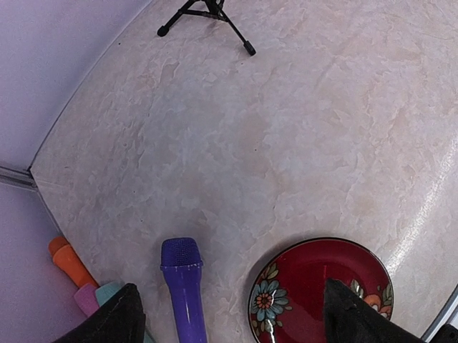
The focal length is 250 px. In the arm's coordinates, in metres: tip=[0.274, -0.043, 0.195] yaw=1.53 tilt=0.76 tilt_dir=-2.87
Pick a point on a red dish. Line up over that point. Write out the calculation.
Red dish: at (285, 307)
Where the gripper would land: (278, 258)
Offset right in the picture ≈ 0.005 m
Offset up in the picture ≈ -0.059 m
Picture right, in the arm's axes = (cos(yaw), sin(yaw)) = (cos(1.53), sin(1.53)) = (0.041, 0.999)
Picture up, in the arm's axes = (-sin(yaw), cos(yaw)) = (-0.999, 0.041)
Move = offset right * picture right + offset up * picture up = 0.005 * (0.041, 0.999) + (-0.059) * (-0.999, 0.041) = (0.059, 0.003) m
Goal = tip + move = (0.274, -0.043) + (0.059, 0.003) = (0.333, -0.040) m
Length of the move = sqrt(0.059^2 + 0.003^2) = 0.059 m
Lined up before the move (within 0.02 m)? 0.059 >= 0.02, so no
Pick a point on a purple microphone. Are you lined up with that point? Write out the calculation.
Purple microphone: at (182, 264)
Where the gripper would land: (278, 258)
Offset right in the picture ≈ -0.098 m
Offset up in the picture ≈ -0.004 m
Picture right, in the arm's axes = (cos(yaw), sin(yaw)) = (cos(1.53), sin(1.53)) = (0.041, 0.999)
Picture up, in the arm's axes = (-sin(yaw), cos(yaw)) = (-0.999, 0.041)
Move = offset right * picture right + offset up * picture up = -0.098 * (0.041, 0.999) + (-0.004) * (-0.999, 0.041) = (0.000, -0.098) m
Goal = tip + move = (0.274, -0.043) + (0.000, -0.098) = (0.274, -0.141) m
Length of the move = sqrt(0.000^2 + (-0.098)^2) = 0.098 m
Lined up (within 0.02 m)? 0.098 >= 0.02, so no
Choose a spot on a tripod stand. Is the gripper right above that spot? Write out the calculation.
Tripod stand: at (215, 12)
Where the gripper would land: (278, 258)
Offset right in the picture ≈ -0.065 m
Offset up in the picture ≈ 0.360 m
Picture right, in the arm's axes = (cos(yaw), sin(yaw)) = (cos(1.53), sin(1.53)) = (0.041, 0.999)
Picture up, in the arm's axes = (-sin(yaw), cos(yaw)) = (-0.999, 0.041)
Move = offset right * picture right + offset up * picture up = -0.065 * (0.041, 0.999) + 0.360 * (-0.999, 0.041) = (-0.362, -0.050) m
Goal = tip + move = (0.274, -0.043) + (-0.362, -0.050) = (-0.088, -0.093) m
Length of the move = sqrt((-0.362)^2 + (-0.050)^2) = 0.365 m
Lined up (within 0.02 m)? 0.365 >= 0.02, so no
